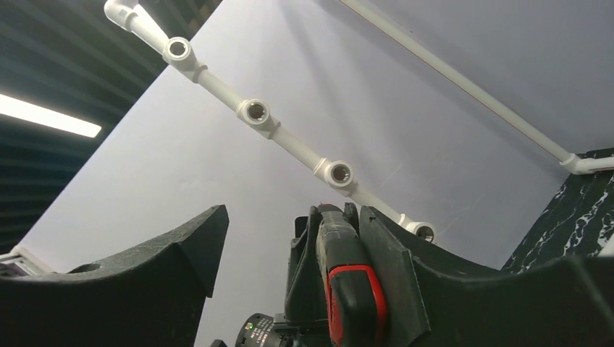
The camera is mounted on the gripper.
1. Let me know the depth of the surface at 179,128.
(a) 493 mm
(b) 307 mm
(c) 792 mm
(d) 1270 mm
c
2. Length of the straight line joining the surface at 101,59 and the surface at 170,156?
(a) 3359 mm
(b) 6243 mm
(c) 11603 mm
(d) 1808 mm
d
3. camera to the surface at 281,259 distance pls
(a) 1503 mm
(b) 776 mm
b
